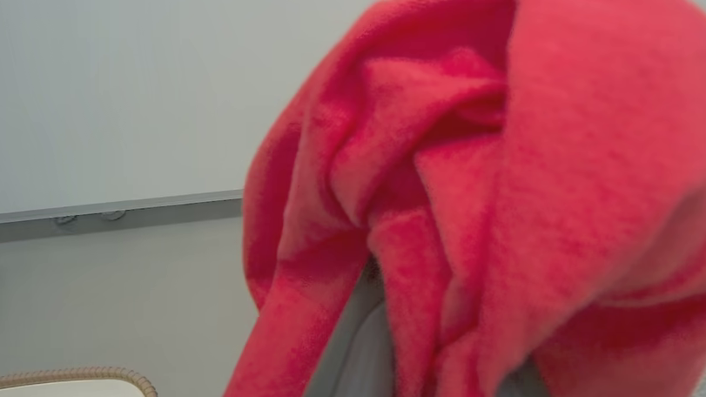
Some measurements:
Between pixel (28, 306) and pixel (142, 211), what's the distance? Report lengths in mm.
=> 253 mm
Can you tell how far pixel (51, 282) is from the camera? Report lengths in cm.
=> 79.3 cm
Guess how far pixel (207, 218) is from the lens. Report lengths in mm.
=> 906 mm
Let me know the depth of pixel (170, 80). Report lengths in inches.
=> 27.8 in
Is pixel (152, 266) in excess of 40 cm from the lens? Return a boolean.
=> true
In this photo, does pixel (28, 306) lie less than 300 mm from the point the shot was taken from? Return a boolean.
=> false
